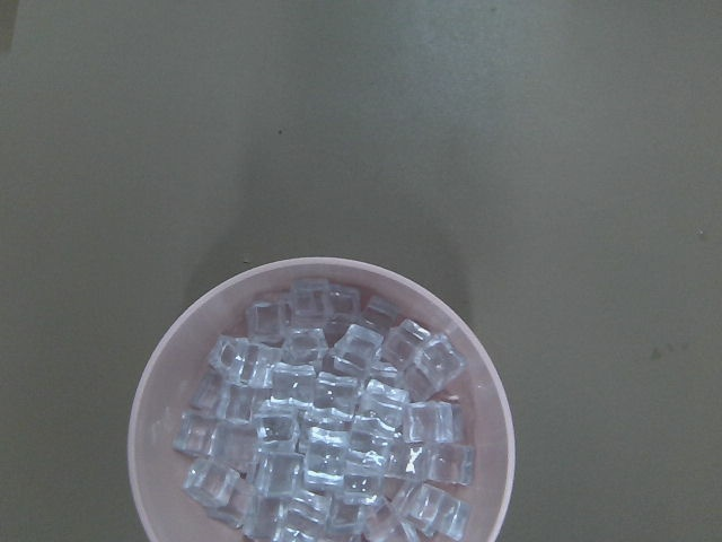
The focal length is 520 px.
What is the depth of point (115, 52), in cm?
37.7
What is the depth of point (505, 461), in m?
0.265
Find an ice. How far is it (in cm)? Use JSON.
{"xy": [209, 484], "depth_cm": 30.0}
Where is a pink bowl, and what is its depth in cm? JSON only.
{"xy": [172, 518], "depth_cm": 28.5}
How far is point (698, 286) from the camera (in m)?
0.356
